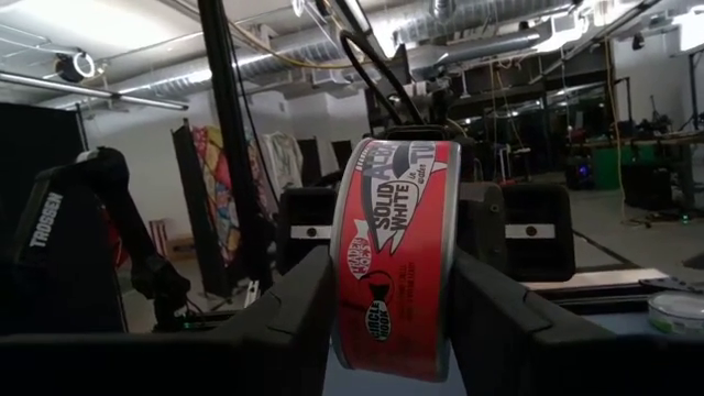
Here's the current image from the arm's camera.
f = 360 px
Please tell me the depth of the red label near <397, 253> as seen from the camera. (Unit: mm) Close to 92 mm.
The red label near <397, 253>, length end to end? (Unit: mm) I'd say 64 mm.
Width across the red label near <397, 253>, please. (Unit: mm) roughly 27 mm
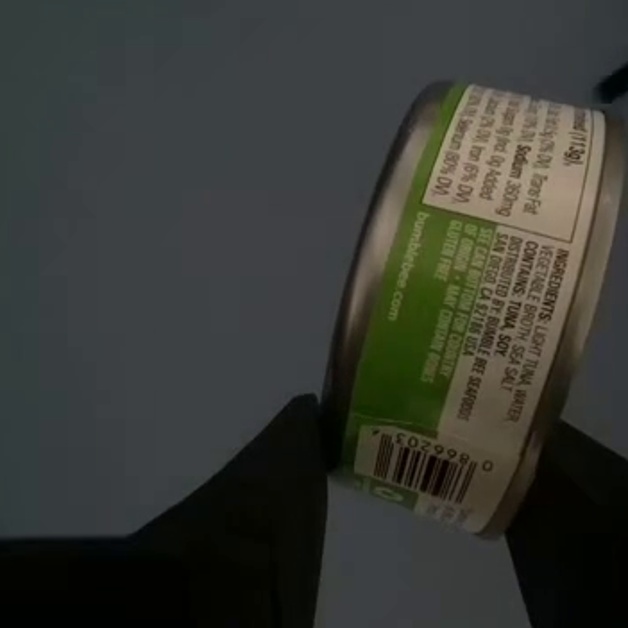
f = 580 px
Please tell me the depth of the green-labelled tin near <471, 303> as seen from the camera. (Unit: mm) Close to 80 mm.
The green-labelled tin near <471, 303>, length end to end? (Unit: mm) I'd say 68 mm.
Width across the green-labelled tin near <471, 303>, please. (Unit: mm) roughly 34 mm
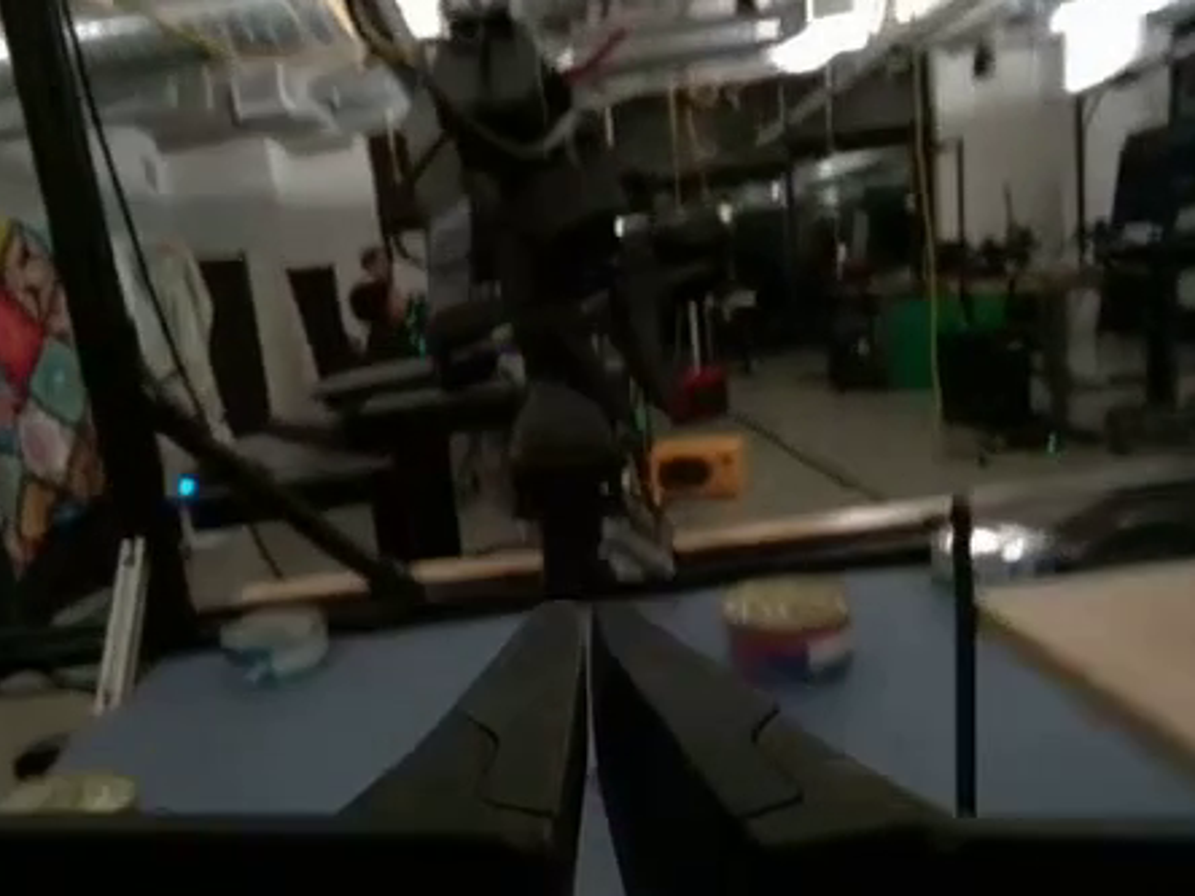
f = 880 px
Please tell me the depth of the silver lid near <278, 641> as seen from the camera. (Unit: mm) Close to 679 mm.
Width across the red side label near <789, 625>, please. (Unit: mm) roughly 78 mm
